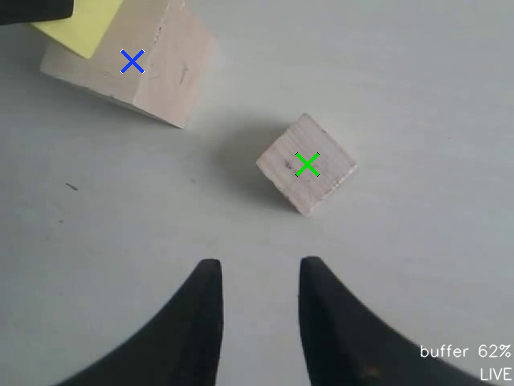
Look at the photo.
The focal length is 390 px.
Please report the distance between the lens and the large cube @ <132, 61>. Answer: 262mm.
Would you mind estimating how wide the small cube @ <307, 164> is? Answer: 51mm.
